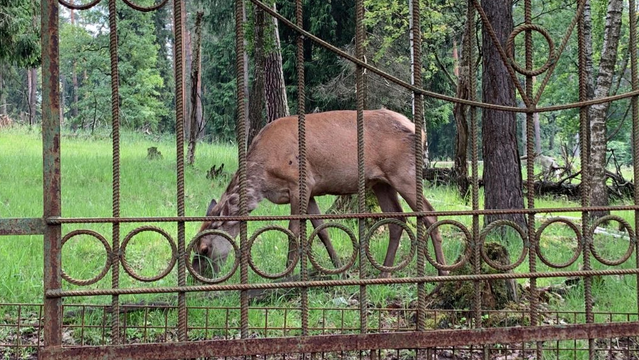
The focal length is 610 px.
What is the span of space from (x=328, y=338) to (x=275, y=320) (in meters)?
2.50

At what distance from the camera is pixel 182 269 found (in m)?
2.36

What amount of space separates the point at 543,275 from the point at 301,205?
3.73 feet

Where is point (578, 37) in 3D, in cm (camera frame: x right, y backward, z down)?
(125, -299, -69)

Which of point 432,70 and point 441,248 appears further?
point 432,70

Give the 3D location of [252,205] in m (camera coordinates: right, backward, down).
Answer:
(-0.70, -6.36, 0.26)

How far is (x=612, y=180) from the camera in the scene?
15.8 metres

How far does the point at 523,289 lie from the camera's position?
514 cm

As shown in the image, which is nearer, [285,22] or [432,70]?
[285,22]

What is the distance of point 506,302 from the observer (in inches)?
188

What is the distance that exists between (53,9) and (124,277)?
3985 mm

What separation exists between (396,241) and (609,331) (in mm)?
3578

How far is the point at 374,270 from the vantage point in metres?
6.05

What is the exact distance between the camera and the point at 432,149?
43795 millimetres

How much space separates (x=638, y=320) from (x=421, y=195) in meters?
1.14

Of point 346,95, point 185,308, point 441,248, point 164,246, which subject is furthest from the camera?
point 346,95

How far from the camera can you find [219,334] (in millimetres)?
4580

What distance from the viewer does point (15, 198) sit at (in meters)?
8.82

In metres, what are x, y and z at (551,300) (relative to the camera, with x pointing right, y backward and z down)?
(2.01, -5.34, 1.05)

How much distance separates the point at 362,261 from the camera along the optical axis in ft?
8.48

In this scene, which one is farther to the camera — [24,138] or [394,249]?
[24,138]

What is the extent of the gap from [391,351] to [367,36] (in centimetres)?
1602

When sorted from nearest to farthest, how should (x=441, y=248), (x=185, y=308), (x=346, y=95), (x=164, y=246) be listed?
(x=185, y=308) → (x=441, y=248) → (x=164, y=246) → (x=346, y=95)
